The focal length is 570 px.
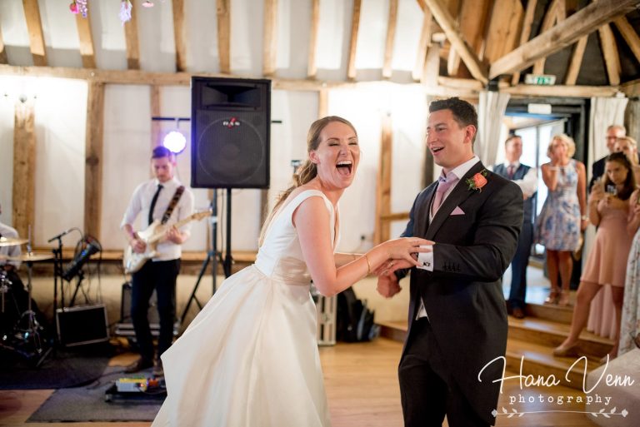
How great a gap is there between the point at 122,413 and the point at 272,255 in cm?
252

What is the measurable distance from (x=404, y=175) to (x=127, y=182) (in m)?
3.50

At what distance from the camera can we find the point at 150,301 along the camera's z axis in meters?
6.37

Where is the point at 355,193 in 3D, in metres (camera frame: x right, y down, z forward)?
(0.46, -0.26, 7.30)

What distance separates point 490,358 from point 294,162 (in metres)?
4.03

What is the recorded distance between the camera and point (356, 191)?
7.30 meters

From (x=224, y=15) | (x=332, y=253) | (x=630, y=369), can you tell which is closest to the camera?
(x=332, y=253)

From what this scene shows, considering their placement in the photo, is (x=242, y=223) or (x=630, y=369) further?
(x=242, y=223)

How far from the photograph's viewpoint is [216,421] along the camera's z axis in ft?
7.31

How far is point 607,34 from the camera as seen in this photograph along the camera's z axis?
7484 mm

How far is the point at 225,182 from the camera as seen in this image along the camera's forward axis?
421 centimetres

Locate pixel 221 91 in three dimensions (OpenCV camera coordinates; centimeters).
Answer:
(-75, -93, 432)

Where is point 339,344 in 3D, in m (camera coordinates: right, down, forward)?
(0.22, 1.50, 6.50)

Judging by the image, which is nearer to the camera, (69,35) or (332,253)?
(332,253)

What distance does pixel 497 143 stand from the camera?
730cm

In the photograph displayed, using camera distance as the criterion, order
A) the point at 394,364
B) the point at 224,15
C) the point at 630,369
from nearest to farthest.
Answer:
1. the point at 630,369
2. the point at 394,364
3. the point at 224,15

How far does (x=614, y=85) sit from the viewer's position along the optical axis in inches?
300

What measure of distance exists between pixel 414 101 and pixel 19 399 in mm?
5455

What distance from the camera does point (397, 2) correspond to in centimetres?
694

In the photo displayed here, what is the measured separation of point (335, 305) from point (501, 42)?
401cm

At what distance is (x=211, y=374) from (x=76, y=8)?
276 cm

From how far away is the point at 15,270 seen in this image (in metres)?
5.85

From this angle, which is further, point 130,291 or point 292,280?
point 130,291
